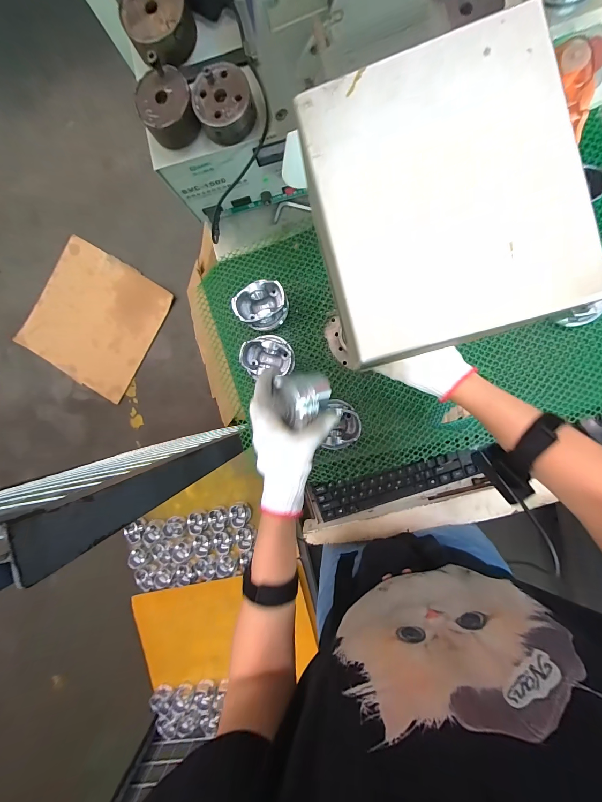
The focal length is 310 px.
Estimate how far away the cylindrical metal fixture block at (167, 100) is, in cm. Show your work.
Edge pixels: (150, 52), (180, 149)
Physical size ~ 12.7 cm
Apparent size = sqrt((180 - 150)**2 + (149 - 52)**2) = 102 px
Depth = focal length * physical size / apparent size = 310 * 12.7 / 102 = 38.6 cm
